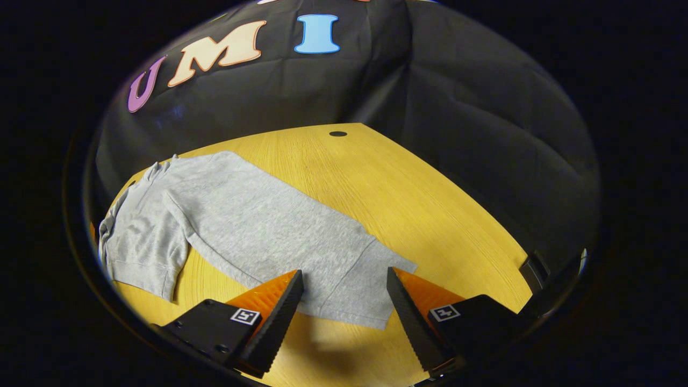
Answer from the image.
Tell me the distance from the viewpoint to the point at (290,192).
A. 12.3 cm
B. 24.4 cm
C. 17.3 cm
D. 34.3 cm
B. 24.4 cm
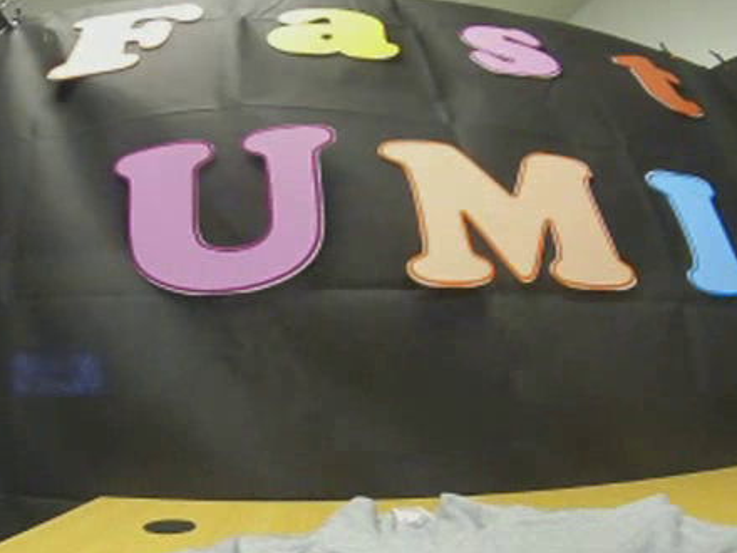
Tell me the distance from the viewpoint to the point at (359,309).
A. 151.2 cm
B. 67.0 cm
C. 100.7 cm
B. 67.0 cm
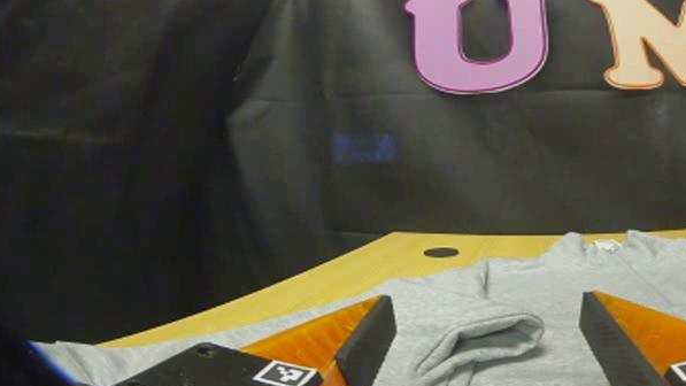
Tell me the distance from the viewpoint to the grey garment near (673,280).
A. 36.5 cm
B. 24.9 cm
B. 24.9 cm
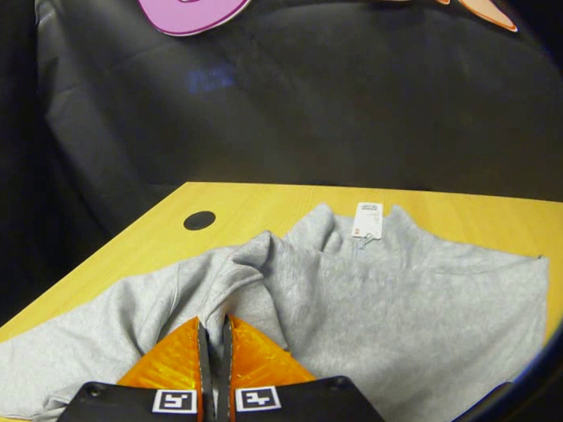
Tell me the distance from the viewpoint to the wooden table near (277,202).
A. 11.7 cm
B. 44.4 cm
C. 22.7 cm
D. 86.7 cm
B. 44.4 cm
